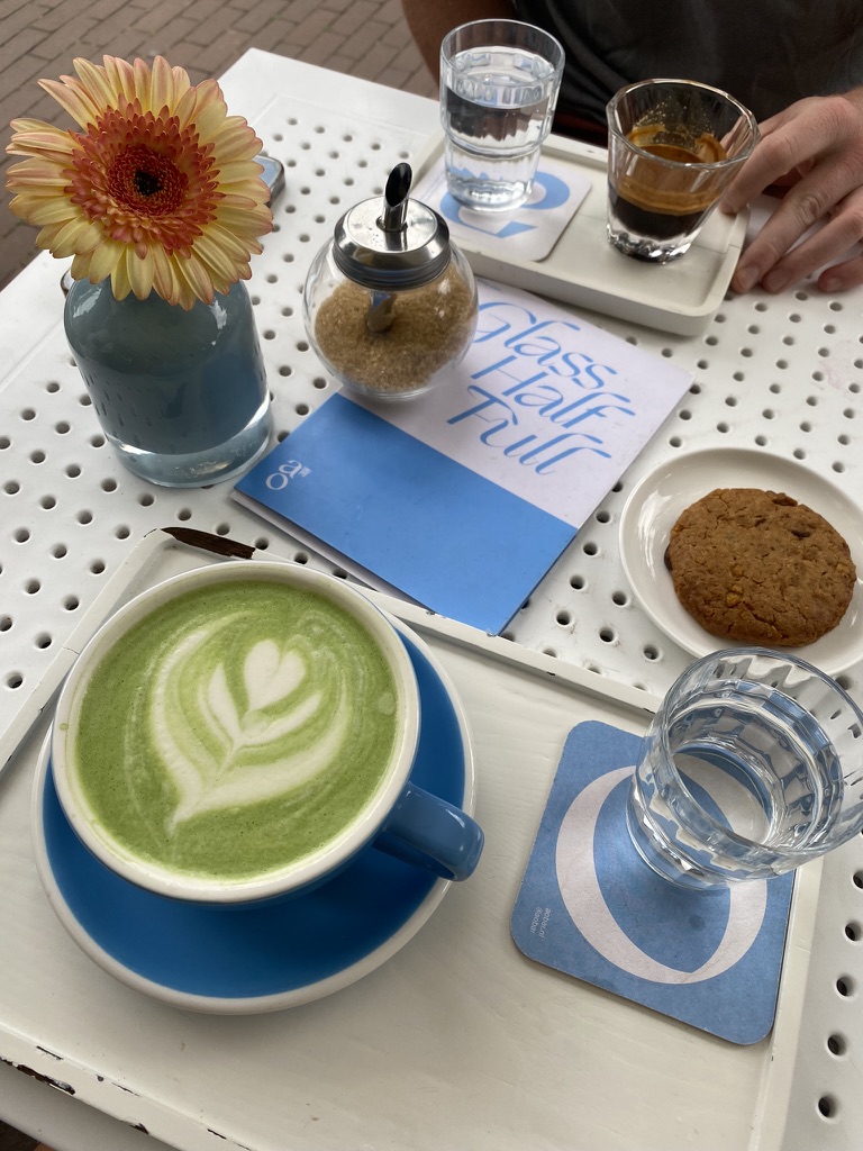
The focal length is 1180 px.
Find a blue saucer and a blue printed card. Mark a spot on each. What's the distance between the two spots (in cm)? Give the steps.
Blue saucer: at (272, 927), depth: about 37.8 cm
Blue printed card: at (472, 461), depth: about 52.1 cm
Difference across the image: about 17.8 cm
Depth difference = 52.1 - 37.8 = 14.3 cm
Total distance = sqrt(difference across the image^2 + depth difference^2) = sqrt(17.8^2 + 14.3^2) = 22.8 cm
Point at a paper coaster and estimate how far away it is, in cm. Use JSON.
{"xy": [644, 909], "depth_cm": 40.2}
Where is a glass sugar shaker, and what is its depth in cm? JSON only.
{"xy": [390, 297], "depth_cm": 50.4}
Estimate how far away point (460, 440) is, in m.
0.529
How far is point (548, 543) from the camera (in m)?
0.494
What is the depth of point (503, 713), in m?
0.436
